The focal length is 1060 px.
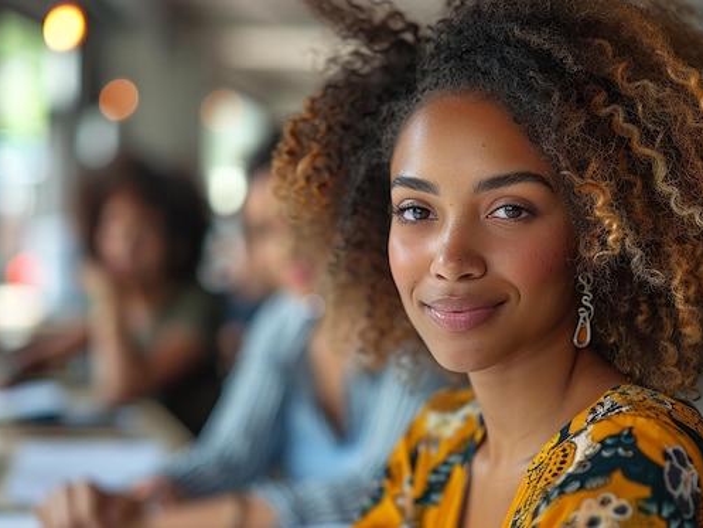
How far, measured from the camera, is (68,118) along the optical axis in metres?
8.99

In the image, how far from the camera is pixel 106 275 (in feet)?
11.8

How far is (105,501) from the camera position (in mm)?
1872

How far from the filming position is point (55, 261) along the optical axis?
854 cm

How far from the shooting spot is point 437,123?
4.03 feet

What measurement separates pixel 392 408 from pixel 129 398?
1525mm

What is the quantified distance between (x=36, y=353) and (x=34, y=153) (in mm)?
4797

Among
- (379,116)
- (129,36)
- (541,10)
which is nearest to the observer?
(541,10)

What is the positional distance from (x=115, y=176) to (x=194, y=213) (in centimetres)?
31

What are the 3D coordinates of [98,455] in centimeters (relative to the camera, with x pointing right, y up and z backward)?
(-66, -50, -279)

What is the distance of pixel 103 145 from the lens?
955 cm

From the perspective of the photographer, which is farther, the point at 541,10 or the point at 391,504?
the point at 391,504

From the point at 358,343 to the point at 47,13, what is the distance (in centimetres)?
188

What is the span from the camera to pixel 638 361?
125 centimetres

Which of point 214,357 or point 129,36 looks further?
point 129,36

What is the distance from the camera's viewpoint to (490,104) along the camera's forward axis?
3.94 feet

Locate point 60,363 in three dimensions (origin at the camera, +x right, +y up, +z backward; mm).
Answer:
(-1110, -377, -4082)

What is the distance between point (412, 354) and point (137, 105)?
31.3 feet

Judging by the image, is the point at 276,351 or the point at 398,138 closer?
the point at 398,138

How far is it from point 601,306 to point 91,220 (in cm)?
279

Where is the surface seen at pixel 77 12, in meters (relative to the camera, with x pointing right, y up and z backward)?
(-0.78, 0.72, -3.05)

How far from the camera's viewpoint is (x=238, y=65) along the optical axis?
533 inches

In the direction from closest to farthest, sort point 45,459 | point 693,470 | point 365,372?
point 693,470
point 365,372
point 45,459
